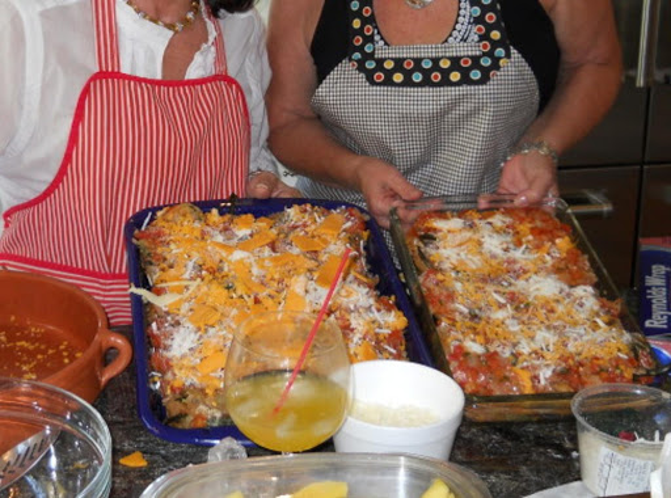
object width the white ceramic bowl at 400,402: 0.11 m
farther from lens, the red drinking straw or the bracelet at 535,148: The bracelet
